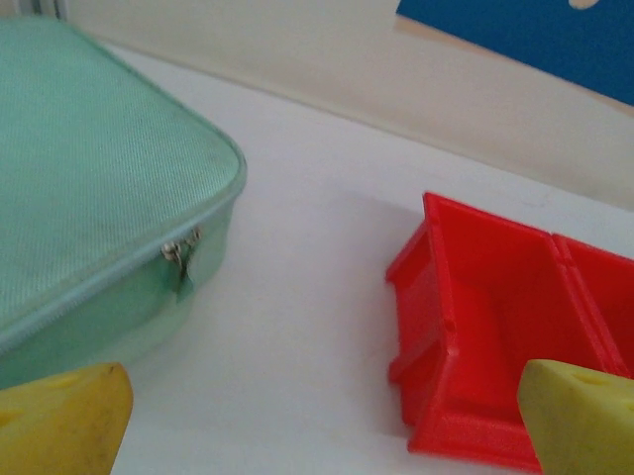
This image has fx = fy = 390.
Looking through the camera, the surface at (x=545, y=199) is about 53.6 cm away.
The 3D distance between the surface at (x=294, y=257) and the surface at (x=560, y=372) comes to 25.7 cm.
The camera sees the surface at (x=129, y=436) at a depth of 20.7 cm.
The surface at (x=368, y=434) lies at a distance from the surface at (x=129, y=436) of about 14.1 cm.
